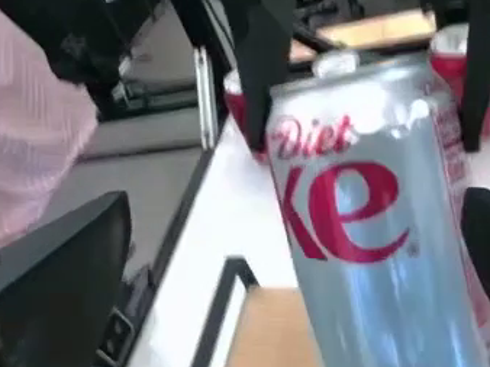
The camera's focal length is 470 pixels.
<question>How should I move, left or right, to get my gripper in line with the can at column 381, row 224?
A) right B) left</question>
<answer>A) right</answer>
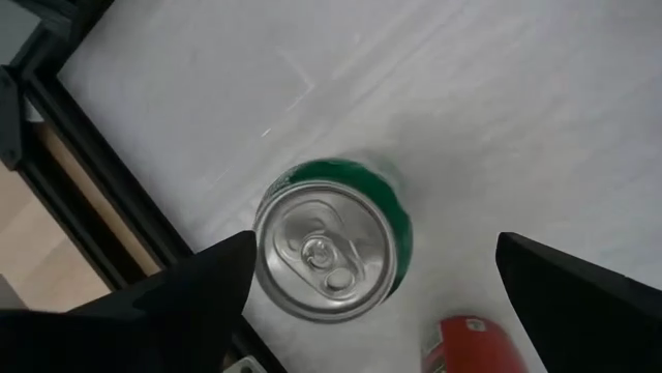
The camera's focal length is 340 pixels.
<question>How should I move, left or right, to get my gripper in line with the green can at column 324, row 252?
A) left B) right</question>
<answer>A) left</answer>
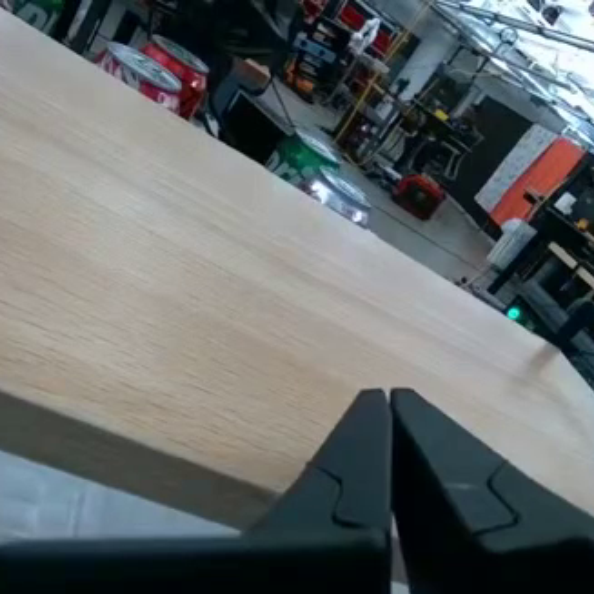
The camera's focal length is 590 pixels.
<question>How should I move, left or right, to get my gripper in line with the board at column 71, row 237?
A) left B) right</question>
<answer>A) left</answer>
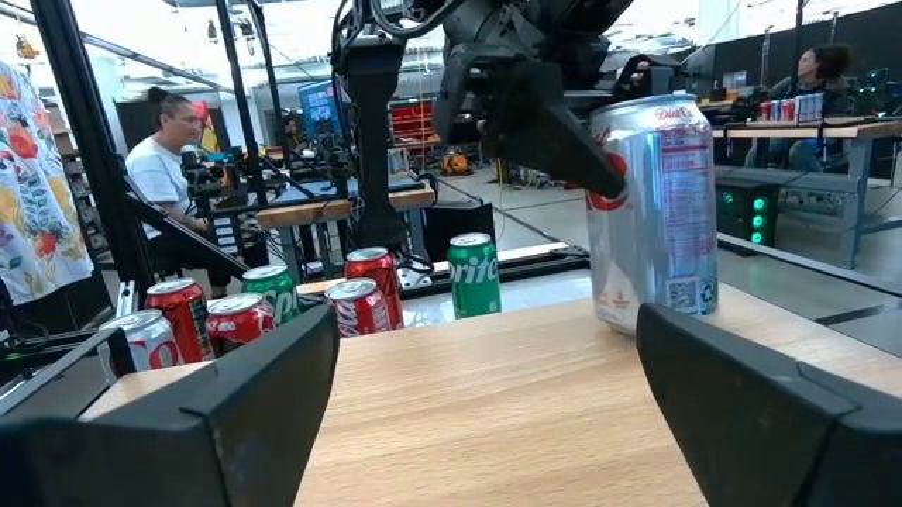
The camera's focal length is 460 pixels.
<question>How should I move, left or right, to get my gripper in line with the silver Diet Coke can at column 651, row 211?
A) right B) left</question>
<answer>A) right</answer>
